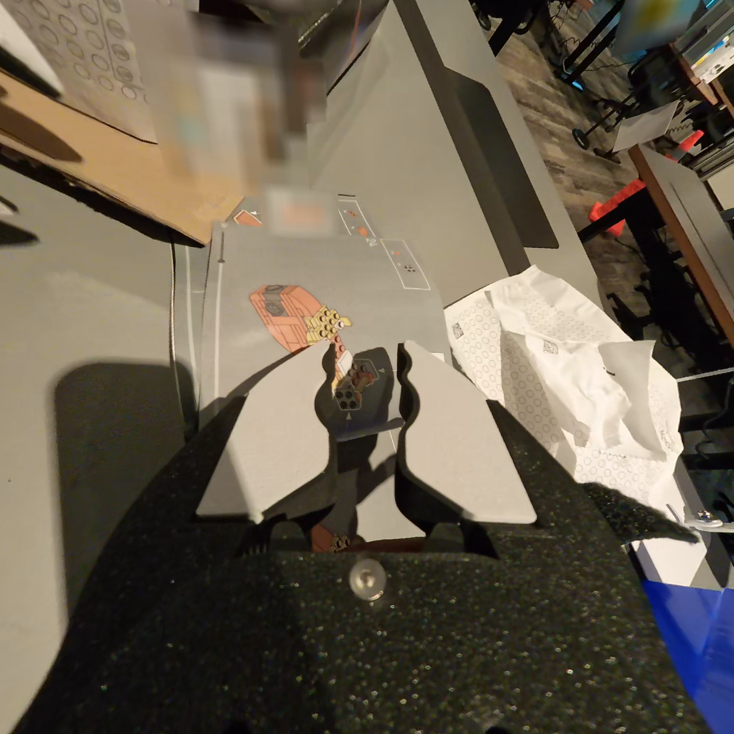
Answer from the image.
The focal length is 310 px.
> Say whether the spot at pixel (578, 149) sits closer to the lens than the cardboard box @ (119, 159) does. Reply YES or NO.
NO
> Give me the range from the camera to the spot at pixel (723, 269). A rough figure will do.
approx. 1.2 metres
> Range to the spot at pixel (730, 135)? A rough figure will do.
approx. 3.8 metres
